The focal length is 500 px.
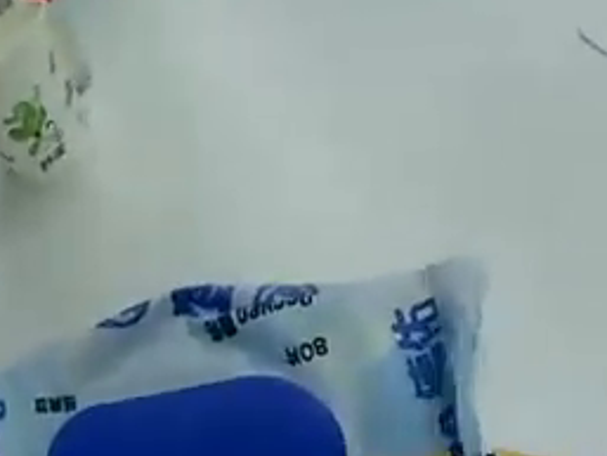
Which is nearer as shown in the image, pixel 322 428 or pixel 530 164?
pixel 322 428

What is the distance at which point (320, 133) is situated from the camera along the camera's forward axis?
223mm

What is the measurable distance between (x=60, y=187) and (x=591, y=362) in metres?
0.27

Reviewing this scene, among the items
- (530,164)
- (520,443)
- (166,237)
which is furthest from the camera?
(166,237)

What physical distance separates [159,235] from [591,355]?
17.7cm

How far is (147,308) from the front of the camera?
17.6cm

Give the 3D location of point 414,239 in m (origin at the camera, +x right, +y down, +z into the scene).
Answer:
(0.040, 0.004, 0.178)

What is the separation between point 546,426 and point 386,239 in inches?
3.42

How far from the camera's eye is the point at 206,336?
0.542 feet

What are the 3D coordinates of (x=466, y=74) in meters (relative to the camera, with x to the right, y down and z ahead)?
(0.075, -0.075, 0.224)

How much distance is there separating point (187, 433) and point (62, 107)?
16.2 cm

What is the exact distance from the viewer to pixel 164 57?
1.004 feet

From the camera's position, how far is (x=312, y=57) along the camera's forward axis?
260 millimetres

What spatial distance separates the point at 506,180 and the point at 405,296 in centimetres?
6.9

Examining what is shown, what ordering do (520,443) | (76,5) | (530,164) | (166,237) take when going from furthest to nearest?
1. (76,5)
2. (166,237)
3. (530,164)
4. (520,443)

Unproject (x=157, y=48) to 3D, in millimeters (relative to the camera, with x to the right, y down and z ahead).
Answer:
(-106, -118, 317)

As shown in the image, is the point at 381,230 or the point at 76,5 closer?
the point at 381,230

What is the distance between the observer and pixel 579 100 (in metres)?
0.20

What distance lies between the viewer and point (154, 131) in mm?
260

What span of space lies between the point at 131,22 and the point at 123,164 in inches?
6.75

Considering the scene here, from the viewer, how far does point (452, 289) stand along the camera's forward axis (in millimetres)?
147

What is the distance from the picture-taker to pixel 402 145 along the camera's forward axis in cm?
20.6

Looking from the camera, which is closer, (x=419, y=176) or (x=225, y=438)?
(x=225, y=438)
